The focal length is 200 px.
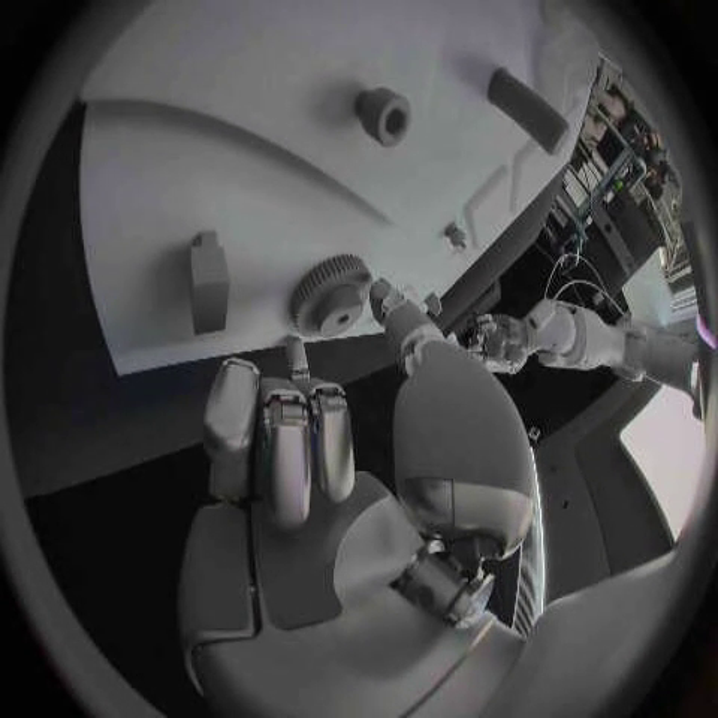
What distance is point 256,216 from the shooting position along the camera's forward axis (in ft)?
0.228

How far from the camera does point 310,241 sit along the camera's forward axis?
9.7cm

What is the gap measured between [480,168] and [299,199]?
13.8cm

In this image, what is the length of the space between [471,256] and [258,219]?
289mm

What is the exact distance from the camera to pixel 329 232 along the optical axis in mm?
99

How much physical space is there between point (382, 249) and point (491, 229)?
0.179 m

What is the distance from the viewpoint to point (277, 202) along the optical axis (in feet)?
0.231

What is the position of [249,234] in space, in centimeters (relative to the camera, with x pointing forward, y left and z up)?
(7.3, 4.5, 4.2)

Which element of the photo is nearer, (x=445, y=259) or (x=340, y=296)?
(x=340, y=296)

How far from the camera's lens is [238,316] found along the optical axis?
105 millimetres

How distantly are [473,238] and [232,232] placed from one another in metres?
0.247

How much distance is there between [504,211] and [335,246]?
22.4cm

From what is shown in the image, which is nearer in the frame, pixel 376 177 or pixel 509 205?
pixel 376 177

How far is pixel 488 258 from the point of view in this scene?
325 millimetres

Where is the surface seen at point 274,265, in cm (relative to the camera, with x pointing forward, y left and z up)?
(9.5, 4.1, 3.8)

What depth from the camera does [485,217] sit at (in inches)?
6.31

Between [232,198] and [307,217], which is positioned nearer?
[232,198]

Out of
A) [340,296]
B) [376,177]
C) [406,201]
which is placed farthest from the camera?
[340,296]

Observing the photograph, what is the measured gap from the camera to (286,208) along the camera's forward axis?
0.246 feet

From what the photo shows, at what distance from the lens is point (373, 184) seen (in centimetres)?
7.5

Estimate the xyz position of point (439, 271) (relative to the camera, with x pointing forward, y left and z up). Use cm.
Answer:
(22.6, -10.5, 8.5)

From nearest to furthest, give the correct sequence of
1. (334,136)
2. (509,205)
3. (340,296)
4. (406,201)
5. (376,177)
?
(334,136)
(376,177)
(406,201)
(340,296)
(509,205)

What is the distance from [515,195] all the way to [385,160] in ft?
0.666
